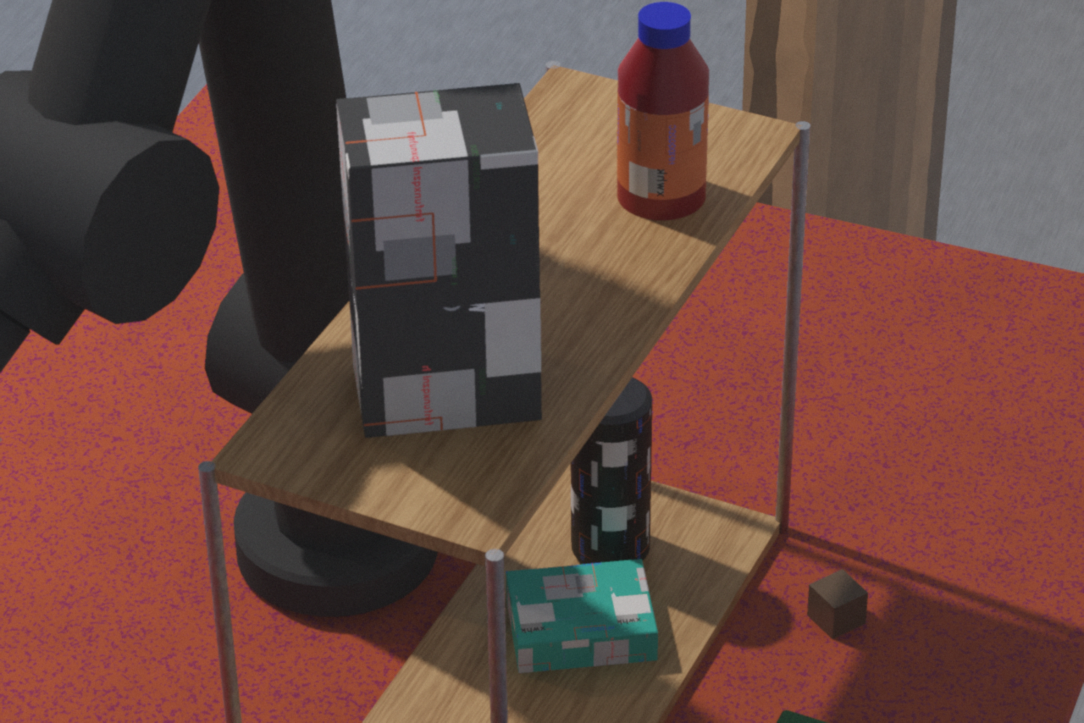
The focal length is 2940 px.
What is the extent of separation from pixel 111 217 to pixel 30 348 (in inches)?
27.10

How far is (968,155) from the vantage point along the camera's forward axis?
3.89 meters

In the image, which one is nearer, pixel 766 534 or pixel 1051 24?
pixel 766 534

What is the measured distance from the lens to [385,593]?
1.94 metres

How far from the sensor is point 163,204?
153.8 cm

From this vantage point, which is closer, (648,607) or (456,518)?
(456,518)

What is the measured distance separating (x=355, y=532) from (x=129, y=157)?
0.49 m

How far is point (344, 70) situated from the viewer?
406.9 centimetres

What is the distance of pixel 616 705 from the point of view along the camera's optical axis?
6.106 ft

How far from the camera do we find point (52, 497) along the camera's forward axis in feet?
6.70

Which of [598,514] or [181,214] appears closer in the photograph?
[181,214]

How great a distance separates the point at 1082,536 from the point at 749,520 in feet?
0.74

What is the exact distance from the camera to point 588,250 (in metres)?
1.70

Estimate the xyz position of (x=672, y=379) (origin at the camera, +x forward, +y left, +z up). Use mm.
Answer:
(2137, -95, -13)

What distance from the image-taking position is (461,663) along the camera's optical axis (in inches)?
74.52

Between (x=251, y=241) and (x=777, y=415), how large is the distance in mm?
483

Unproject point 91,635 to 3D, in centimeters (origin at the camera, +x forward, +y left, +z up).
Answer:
(193.1, 29.5, -18.0)
